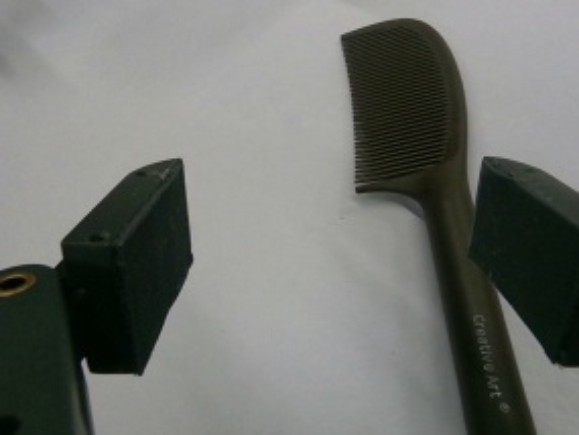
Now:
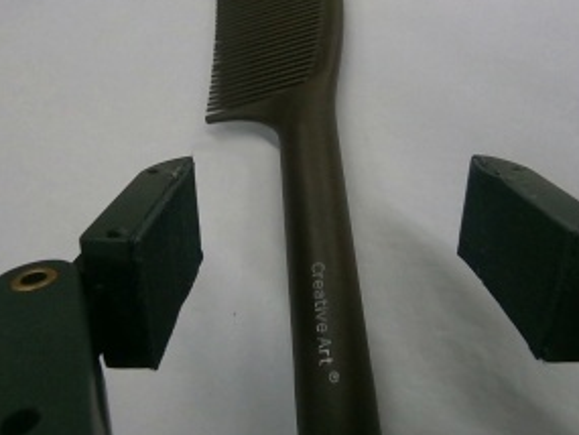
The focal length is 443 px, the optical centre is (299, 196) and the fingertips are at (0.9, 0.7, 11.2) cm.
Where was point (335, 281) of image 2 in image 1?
[491, 329]
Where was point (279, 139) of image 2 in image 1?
[423, 210]
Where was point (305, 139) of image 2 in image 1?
[450, 212]
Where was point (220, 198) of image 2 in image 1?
[370, 256]
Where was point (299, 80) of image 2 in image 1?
[435, 159]
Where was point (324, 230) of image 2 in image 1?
[478, 289]
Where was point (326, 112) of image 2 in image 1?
[463, 189]
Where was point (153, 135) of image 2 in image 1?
[305, 200]
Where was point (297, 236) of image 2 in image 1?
[453, 294]
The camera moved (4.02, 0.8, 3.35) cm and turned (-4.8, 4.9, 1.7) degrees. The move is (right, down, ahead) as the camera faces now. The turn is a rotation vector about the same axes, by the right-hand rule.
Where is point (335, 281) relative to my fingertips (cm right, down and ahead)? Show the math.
Match in image 1: (491, 329)
Lens distortion: small
Without the rotation = (491, 329) rotated by (4.8, -4.9, -1.7) degrees = (447, 281)
Shift in x = 447 − 335 = 112 px
Pixels from centre = 447 − 299 = 148 px
Depth = (focal length × move right − pixels from centre × move ahead) ÷ shift = (443 × 4.02 − 148 × 3.35) ÷ 112 = (1780.86 − 495.8) ÷ 112 = 1285.06 ÷ 112 = 11.5 cm
Right of the camera = (x − centre x) × depth ÷ focal length = (335 − 299) × 11.5 ÷ 443 = 0.9 cm
Down from the camera = (y − centre y) × depth ÷ focal length = (281 − 196) × 11.5 ÷ 443 = 2.2 cm
Offset = (right, down, depth) − fingertips = (0.9, 2.2, 11.5) − (0.9, 0.7, 11.2) = (0.0, 1.5, 0.3) cm
Between the fingers? maybe
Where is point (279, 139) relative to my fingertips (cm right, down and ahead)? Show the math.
Match in image 1: (423, 210)
Lens distortion: small
Without the rotation = (423, 210) rotated by (4.8, -4.9, -1.7) degrees = (383, 170)
Shift in x = 383 − 279 = 104 px
Pixels from centre = 383 − 299 = 84 px
Depth = (focal length × move right − pixels from centre × move ahead) ÷ shift = (443 × 4.02 − 84 × 3.35) ÷ 104 = (1780.86 − 281.4) ÷ 104 = 1499.46 ÷ 104 = 14.4 cm
Right of the camera = (x − centre x) × depth ÷ focal length = (279 − 299) × 14.4 ÷ 443 = -0.7 cm
Down from the camera = (y − centre y) × depth ÷ focal length = (139 − 196) × 14.4 ÷ 443 = -1.9 cm
Offset = (right, down, depth) − fingertips = (-0.7, -1.9, 14.4) − (0.9, 0.7, 11.2) = (-1.6, -2.6, 3.2) cm
Between the fingers? no
